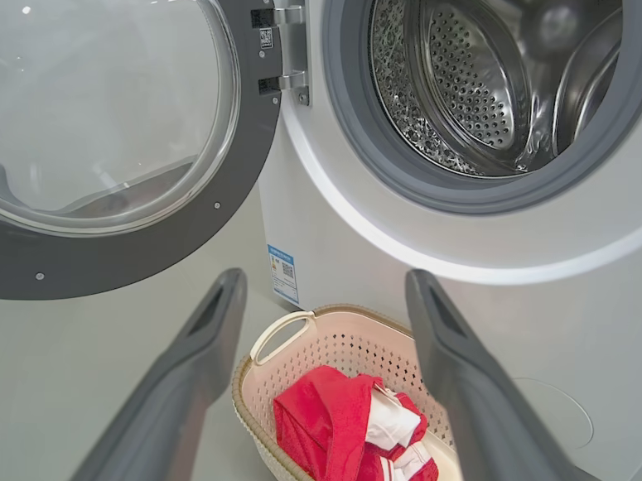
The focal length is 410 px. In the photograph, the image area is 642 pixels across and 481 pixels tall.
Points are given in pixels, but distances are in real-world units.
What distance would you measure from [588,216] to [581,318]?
0.100 meters

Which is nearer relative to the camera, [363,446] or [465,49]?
[363,446]

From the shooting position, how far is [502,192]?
40.2 centimetres

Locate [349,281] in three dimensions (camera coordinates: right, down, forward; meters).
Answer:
(0.041, 0.058, 0.590)

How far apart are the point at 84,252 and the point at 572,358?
19.80 inches

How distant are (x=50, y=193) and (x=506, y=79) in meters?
0.687

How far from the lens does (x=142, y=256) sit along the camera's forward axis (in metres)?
0.441

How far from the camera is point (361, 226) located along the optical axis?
1.766 ft

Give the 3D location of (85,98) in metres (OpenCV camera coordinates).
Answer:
(-0.196, -0.118, 0.333)

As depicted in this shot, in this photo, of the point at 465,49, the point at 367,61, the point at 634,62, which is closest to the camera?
the point at 634,62

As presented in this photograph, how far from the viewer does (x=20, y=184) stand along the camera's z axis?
330 mm

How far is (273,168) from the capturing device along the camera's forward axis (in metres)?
0.591

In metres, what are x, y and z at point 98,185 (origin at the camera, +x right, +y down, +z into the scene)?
(-0.203, -0.051, 0.367)

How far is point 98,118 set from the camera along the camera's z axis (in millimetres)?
345

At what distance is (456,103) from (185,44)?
550mm

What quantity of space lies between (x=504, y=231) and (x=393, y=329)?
0.610 ft

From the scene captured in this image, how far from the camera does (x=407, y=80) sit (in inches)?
29.18

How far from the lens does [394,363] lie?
546mm

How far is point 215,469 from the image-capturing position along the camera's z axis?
50.7cm

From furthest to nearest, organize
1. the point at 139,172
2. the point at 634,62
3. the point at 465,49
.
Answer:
the point at 465,49 → the point at 139,172 → the point at 634,62

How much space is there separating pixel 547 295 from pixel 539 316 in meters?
0.028

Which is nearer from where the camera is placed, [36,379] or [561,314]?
[561,314]

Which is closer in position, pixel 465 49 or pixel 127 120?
pixel 127 120
